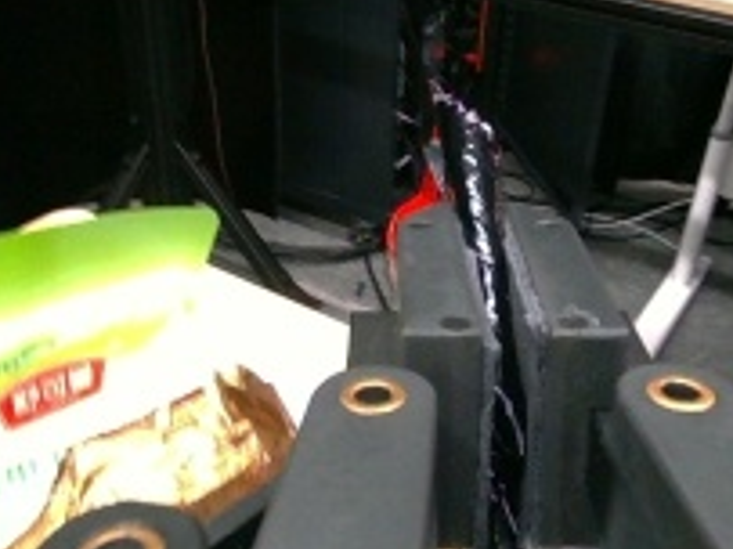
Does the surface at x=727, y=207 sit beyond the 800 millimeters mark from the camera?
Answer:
Yes.
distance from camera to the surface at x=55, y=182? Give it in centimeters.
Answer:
Roughly 151.8 centimeters from the viewpoint.
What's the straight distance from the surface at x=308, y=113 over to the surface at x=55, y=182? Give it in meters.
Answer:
0.549 meters
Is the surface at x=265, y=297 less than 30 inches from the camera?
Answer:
Yes.
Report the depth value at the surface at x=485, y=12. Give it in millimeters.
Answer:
1953 millimeters or so.
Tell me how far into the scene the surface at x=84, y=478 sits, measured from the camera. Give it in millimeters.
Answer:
Approximately 216 millimeters.
